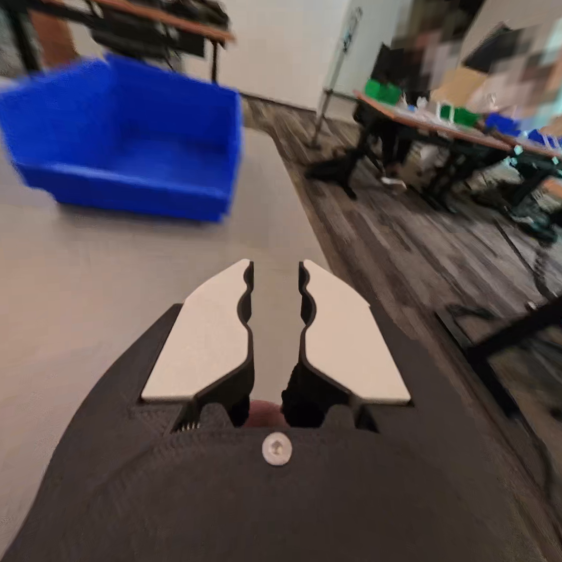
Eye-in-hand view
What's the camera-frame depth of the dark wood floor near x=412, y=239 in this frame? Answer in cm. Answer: 200.5
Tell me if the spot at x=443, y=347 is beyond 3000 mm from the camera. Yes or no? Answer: No
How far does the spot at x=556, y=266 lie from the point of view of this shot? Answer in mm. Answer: 2351
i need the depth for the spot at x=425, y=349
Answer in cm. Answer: 124.0
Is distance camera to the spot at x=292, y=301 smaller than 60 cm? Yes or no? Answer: Yes
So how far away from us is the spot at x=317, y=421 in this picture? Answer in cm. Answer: 17.4
